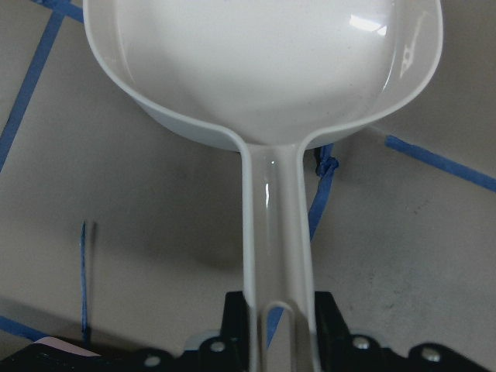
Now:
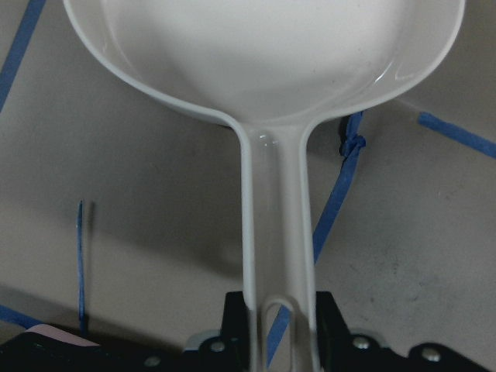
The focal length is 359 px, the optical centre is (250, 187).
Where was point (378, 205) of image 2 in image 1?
[353, 220]
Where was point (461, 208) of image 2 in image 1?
[428, 221]
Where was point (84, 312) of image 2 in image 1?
[87, 325]
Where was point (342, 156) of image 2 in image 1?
[318, 177]
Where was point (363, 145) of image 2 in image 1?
[337, 166]
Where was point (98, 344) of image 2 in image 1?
[99, 354]
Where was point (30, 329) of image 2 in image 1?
[38, 341]
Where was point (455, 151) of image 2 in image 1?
[420, 170]
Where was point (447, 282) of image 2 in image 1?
[420, 290]
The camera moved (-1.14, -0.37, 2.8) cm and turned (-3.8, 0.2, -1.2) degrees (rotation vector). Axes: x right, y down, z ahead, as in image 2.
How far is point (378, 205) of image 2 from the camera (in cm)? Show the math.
Same point in image 1: (353, 220)
Lens distortion: small
Without the rotation = (353, 220) rotated by (3.8, -0.2, 1.2) degrees = (351, 198)
Shift in x = 351 - 378 = -27 px
Pixels from centre = 351 - 250 = 101 px
Depth = (focal length × move right - pixels from centre × move ahead) / shift = (359 × (-1.14) - 101 × 2.8) / (-27) = (-409.26 - 282.8) / (-27) = -692.06 / (-27) = 25.6 cm
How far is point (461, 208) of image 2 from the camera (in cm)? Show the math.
Same point in image 1: (428, 221)
Lens distortion: small
Without the rotation = (428, 221) rotated by (3.8, -0.2, 1.2) degrees = (425, 201)
Shift in x = 425 - 461 = -36 px
Pixels from centre = 425 - 250 = 175 px
Depth = (focal length × move right - pixels from centre × move ahead) / shift = (359 × (-1.14) - 175 × 2.8) / (-36) = (-409.26 - 490) / (-36) = -899.26 / (-36) = 25.0 cm
